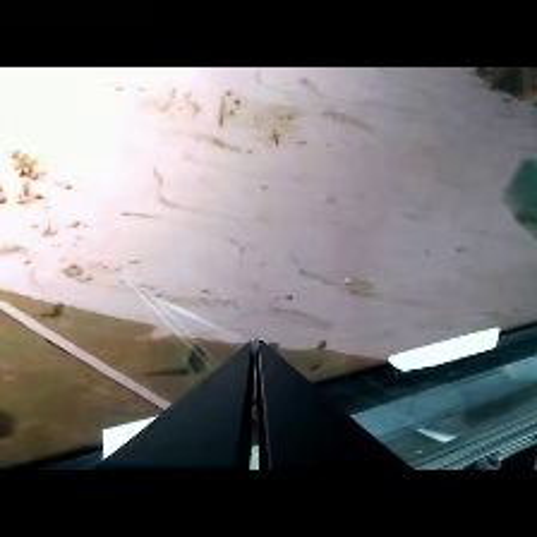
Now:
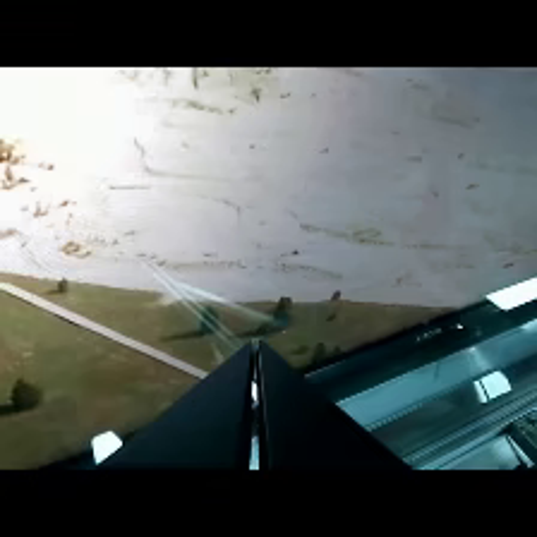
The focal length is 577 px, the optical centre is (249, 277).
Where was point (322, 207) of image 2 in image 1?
[322, 255]
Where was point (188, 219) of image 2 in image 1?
[193, 253]
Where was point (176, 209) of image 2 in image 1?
[183, 242]
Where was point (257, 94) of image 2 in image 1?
[277, 138]
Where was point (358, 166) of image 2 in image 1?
[360, 219]
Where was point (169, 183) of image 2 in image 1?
[180, 215]
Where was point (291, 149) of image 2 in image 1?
[300, 196]
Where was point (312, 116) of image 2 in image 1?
[325, 166]
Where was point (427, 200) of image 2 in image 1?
[419, 258]
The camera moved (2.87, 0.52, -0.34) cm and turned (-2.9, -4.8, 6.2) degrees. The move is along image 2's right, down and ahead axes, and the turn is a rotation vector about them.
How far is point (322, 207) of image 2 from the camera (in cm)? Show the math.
Match in image 1: (322, 255)
Lens distortion: small
With the camera's turn undone = (322, 255) rotated by (2.9, 4.8, -6.2) degrees = (368, 215)
Disparity in x = 368 − 322 = 46 px
Pixels from centre = 368 − 249 = 119 px
Depth = (focal length × move right − pixels from centre × move ahead) ÷ disparity = (577 × 2.87 − 119 × (-0.34)) ÷ 46 = (1655.99 − (-40.46)) ÷ 46 = 1696.45 ÷ 46 = 36.9 cm
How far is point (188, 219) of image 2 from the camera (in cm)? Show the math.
Match in image 1: (193, 253)
Lens distortion: small
With the camera's turn undone = (193, 253) rotated by (2.9, 4.8, -6.2) degrees = (237, 227)
Disparity in x = 237 − 188 = 49 px
Pixels from centre = 237 − 249 = -12 px
Depth = (focal length × move right − pixels from centre × move ahead) ÷ disparity = (577 × 2.87 − (-12) × (-0.34)) ÷ 49 = (1655.99 − 4.08) ÷ 49 = 1651.91 ÷ 49 = 33.7 cm
